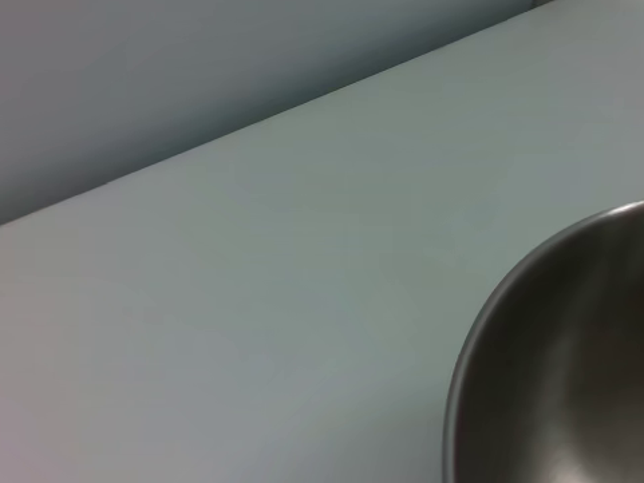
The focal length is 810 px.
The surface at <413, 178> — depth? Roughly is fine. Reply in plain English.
37 centimeters, roughly.

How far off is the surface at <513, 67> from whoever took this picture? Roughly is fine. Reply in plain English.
Depth: 44 centimeters.

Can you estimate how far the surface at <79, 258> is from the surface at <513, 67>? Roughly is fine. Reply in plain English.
About 25 centimeters apart.

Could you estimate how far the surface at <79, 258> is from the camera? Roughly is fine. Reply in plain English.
34 centimeters or so.

